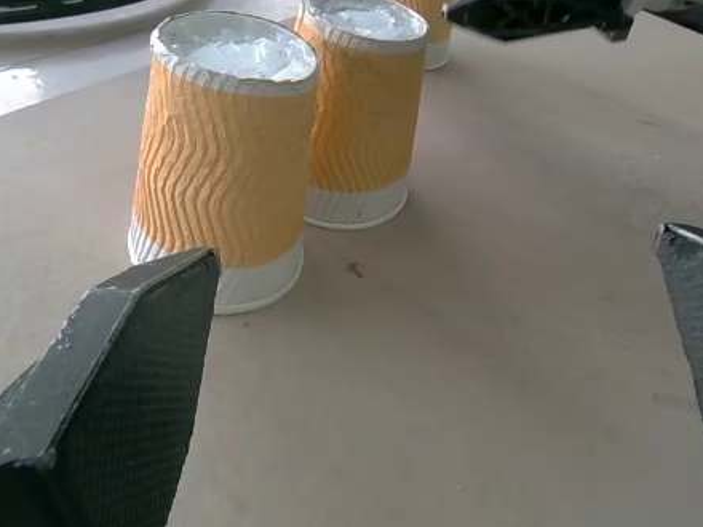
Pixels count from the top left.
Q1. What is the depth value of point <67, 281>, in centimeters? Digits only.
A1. 21.3

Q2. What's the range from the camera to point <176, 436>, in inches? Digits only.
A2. 3.3

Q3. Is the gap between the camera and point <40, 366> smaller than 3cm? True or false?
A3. False

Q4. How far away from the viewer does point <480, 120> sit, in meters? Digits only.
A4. 0.376

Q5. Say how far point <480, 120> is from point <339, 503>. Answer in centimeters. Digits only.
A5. 26.3

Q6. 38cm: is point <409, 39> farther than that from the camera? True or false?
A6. False

